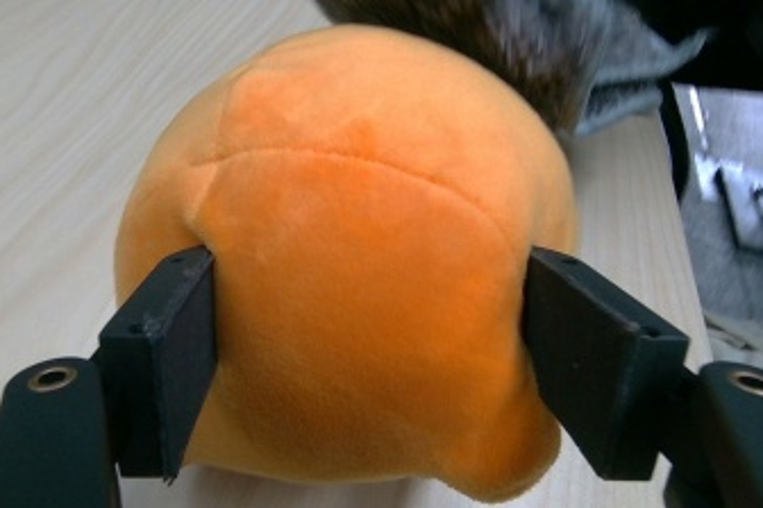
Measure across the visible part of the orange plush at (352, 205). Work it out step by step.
Real size ≈ 8.8 cm
Endpoints: (323, 479), (372, 28)
Size in pixels = sqrt((372 - 323)^2 + (479 - 28)^2) = 454 px
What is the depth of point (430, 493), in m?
0.153
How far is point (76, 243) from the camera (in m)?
0.215
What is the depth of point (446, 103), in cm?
9.0
